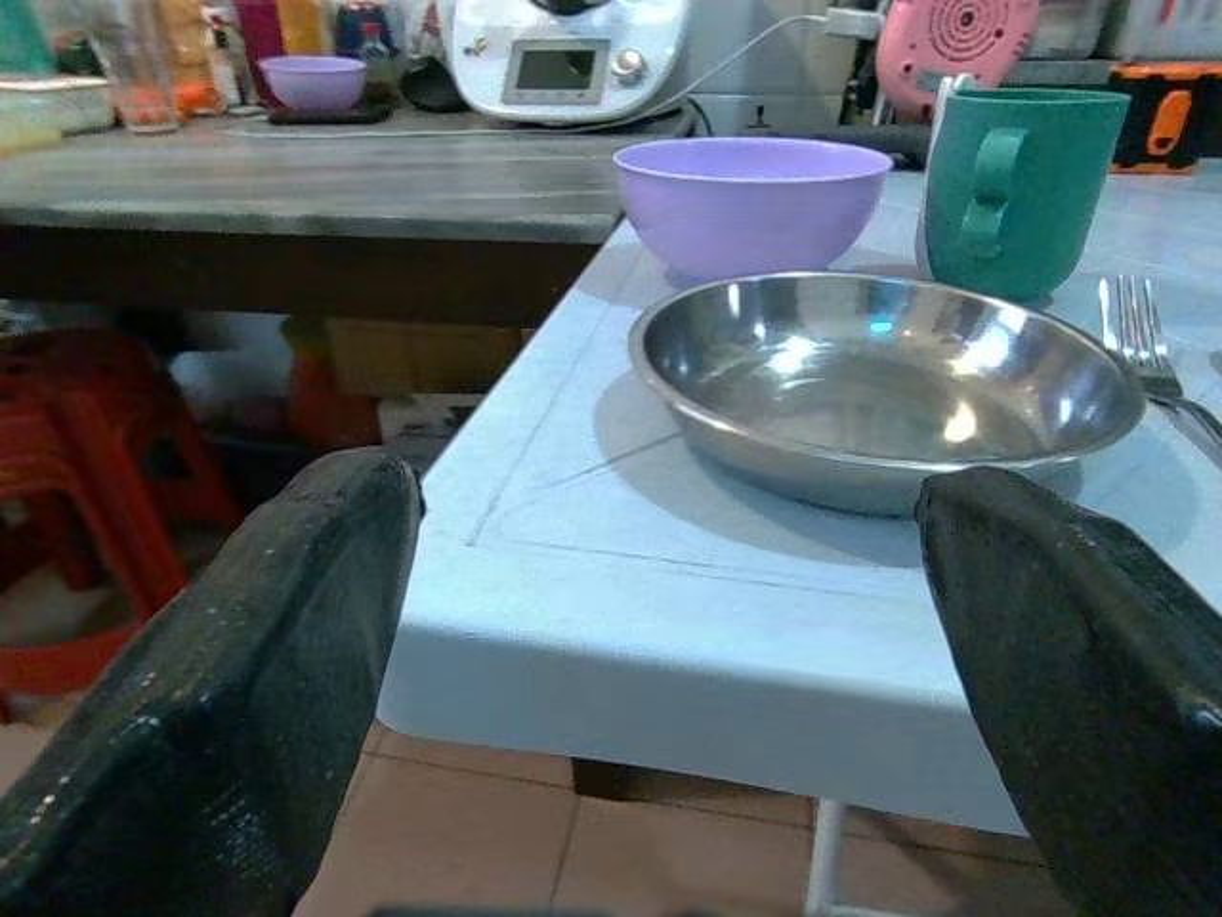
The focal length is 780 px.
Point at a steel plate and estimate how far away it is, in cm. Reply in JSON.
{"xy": [883, 383], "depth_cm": 29.1}
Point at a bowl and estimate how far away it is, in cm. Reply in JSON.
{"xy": [749, 197], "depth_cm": 34.3}
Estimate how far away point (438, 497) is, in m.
0.242
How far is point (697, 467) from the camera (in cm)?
25.4
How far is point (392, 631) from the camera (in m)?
0.092
